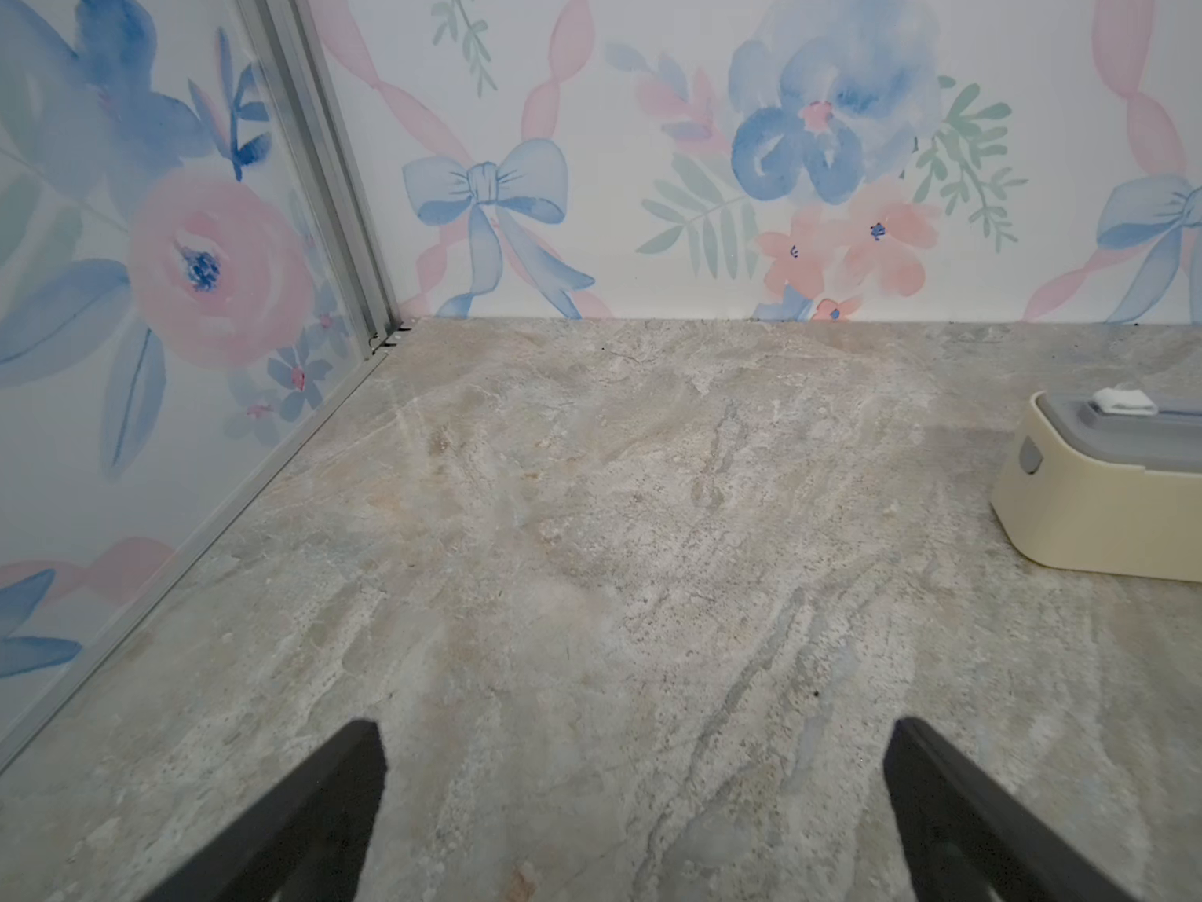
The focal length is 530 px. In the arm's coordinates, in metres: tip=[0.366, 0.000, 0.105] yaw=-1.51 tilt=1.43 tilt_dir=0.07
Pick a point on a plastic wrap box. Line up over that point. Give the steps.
Plastic wrap box: at (1199, 497)
Where the gripper would land: below the picture
Gap right in the picture ~ 0.217 m
Gap up in the picture ~ 0.106 m
Picture right, in the arm's axes = (cos(yaw), sin(yaw)) = (cos(-1.51), sin(-1.51)) = (0.061, -0.998)
Picture up, in the arm's axes = (-sin(yaw), cos(yaw)) = (0.998, 0.061)
Move = gap right * picture right + gap up * picture up = 0.217 * (0.061, -0.998) + 0.106 * (0.998, 0.061) = (0.119, -0.210) m
Target = tip + move = (0.366, 0.000) + (0.119, -0.210) = (0.485, -0.210) m
Distance to move = sqrt(0.119**2 + (-0.210)**2) = 0.241 m
Lined up to begin with (within 0.02 m)? 0.241 >= 0.02, so no
